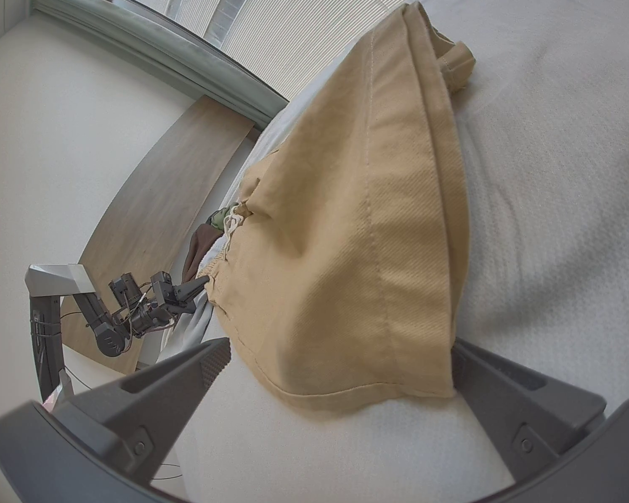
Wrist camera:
How far is the point at [205, 357] located from the point at [256, 101]?
[a] 4.460 metres
[b] 2.494 metres
[c] 1.395 metres
[d] 7.975 metres
Answer: c
What's the distance to the point at [467, 303] from the camera position?
[a] 0.043 metres
[b] 0.073 metres
[c] 0.125 metres
Answer: b
In terms of depth, which comes first from the camera: the point at [149, 345] or the point at [388, 406]?
[a] the point at [149, 345]
[b] the point at [388, 406]
Answer: b
Is the point at [256, 101] nearer than 0.6 metres to the camera or not?
[a] No
[b] Yes
Answer: a
Tell me how far into the scene the point at [483, 277] sits, measured from the camera.
[a] 0.071 metres
[b] 0.016 metres
[c] 0.034 metres
Answer: a
Work out how far the point at [205, 357] is from the camera's viewpoint.
[a] 0.078 metres
[b] 0.045 metres
Answer: a
What's the camera depth reading for the point at [275, 80]?
[a] 1.043 metres
[b] 1.965 metres
Answer: a
In three-dimensional space, how far apart are the point at [149, 345] and the point at [388, 406]?
[a] 0.175 metres
[b] 1.111 metres
[c] 0.324 metres
[d] 0.600 metres
Answer: b
